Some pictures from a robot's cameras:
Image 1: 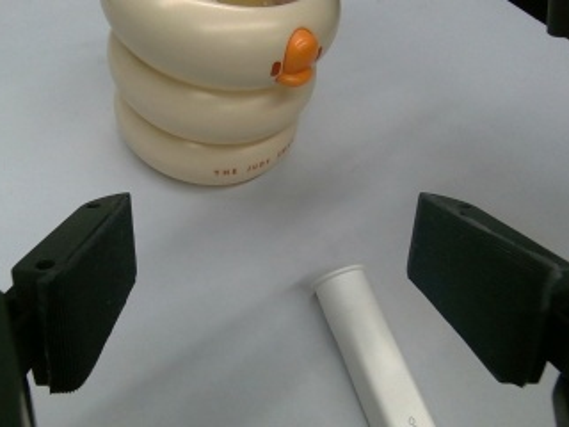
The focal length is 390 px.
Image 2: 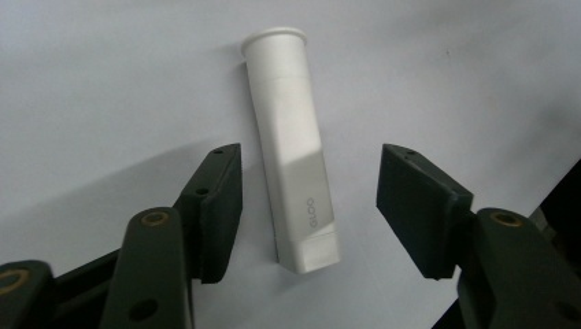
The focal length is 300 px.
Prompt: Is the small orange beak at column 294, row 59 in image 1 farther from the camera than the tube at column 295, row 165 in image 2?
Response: yes

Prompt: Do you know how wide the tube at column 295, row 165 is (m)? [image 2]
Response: 0.023 metres

